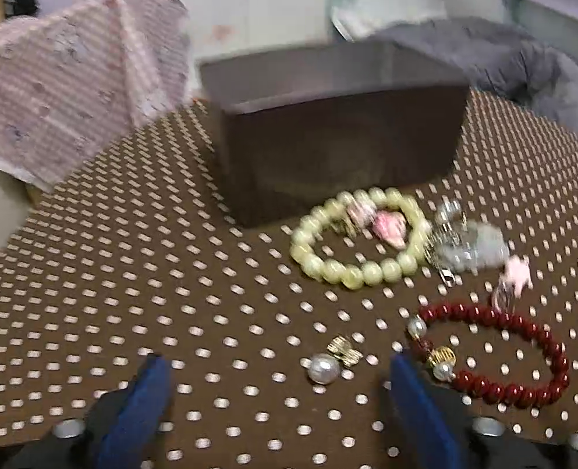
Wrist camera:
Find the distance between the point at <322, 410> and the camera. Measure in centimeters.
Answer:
12
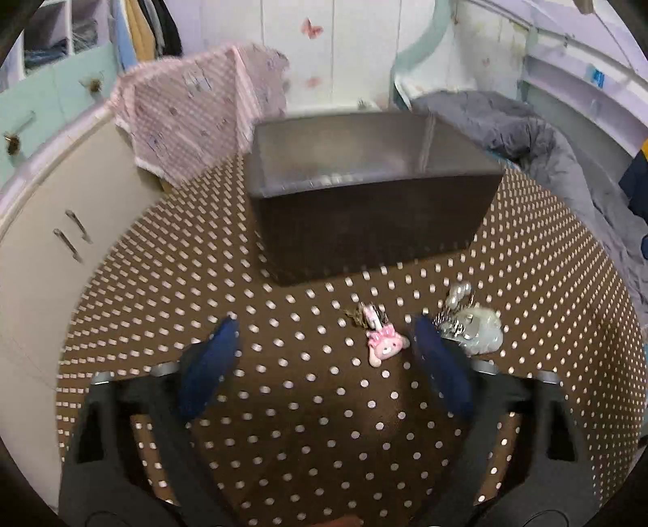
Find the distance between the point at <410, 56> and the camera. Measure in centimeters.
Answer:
111
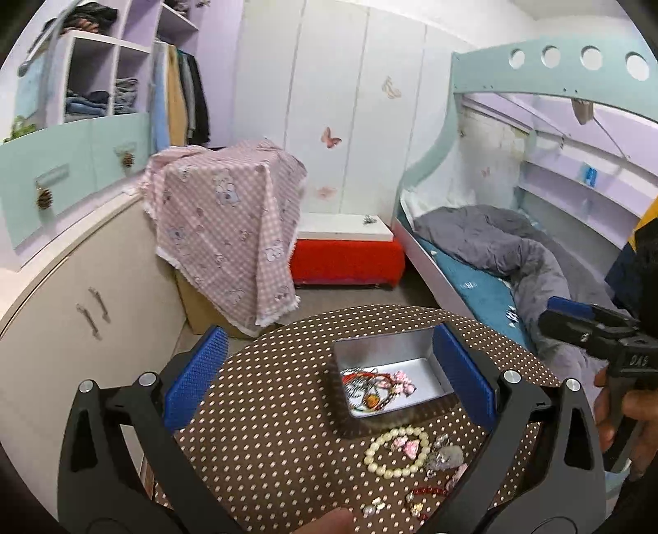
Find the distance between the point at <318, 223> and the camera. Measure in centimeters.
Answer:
149
